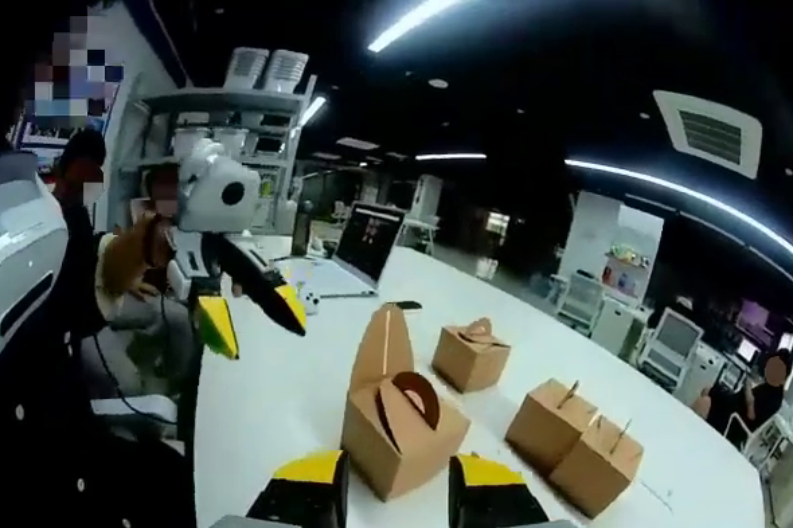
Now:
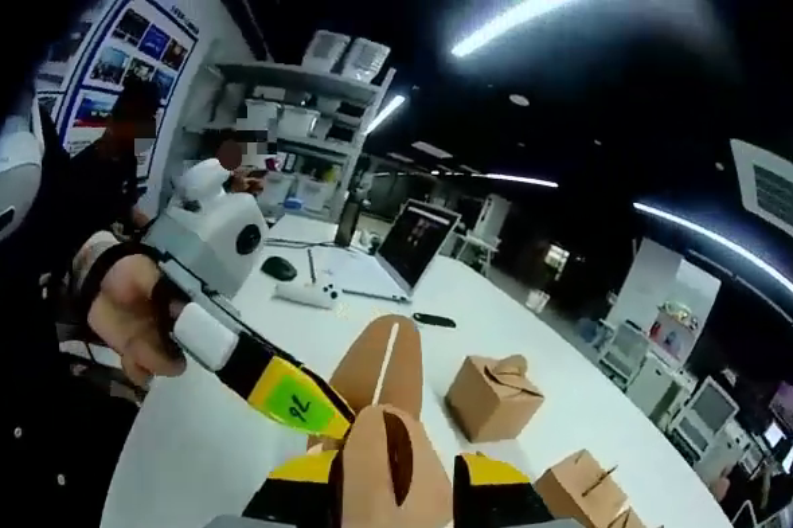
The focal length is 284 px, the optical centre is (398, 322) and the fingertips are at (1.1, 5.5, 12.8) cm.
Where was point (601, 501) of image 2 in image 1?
[575, 410]
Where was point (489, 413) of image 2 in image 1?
[471, 367]
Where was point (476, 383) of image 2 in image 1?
[455, 346]
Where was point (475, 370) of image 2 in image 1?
[451, 336]
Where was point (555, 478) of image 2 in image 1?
[534, 400]
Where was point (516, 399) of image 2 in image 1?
[490, 351]
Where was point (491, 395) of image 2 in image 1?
[469, 353]
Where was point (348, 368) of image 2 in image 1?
[365, 351]
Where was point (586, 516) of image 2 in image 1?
[564, 420]
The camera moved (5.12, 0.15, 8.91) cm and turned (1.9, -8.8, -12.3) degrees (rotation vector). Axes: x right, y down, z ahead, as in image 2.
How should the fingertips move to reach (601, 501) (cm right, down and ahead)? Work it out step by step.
Same point in image 1: (575, 410)
Lens distortion: too large to triangulate
Estimated depth ~ 18.7 cm
Right of the camera ~ 20.5 cm
Down from the camera ~ 18.1 cm
Offset = (right, down, depth) - fingertips = (20.5, 18.1, 18.7) - (1.1, 5.5, 12.8) = (19.4, 12.6, 5.9) cm
Is that point where the fingertips would close? no
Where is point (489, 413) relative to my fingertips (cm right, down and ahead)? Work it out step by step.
Same point in image 1: (471, 367)
Lens distortion: too large to triangulate
Estimated depth ~ 33.1 cm
Right of the camera ~ 11.5 cm
Down from the camera ~ 11.4 cm
Offset = (right, down, depth) - fingertips = (11.5, 11.4, 33.1) - (1.1, 5.5, 12.8) = (10.4, 5.9, 20.3) cm
Is that point where the fingertips would close? no
